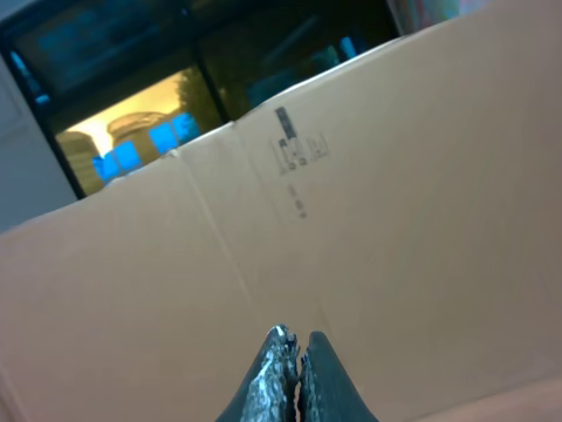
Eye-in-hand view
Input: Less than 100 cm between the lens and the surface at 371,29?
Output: no
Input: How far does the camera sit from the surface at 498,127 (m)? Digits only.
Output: 0.694
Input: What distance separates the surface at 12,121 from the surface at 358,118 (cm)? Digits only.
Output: 298.4
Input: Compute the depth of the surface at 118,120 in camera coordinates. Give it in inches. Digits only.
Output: 110.2
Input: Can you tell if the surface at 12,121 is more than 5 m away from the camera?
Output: no
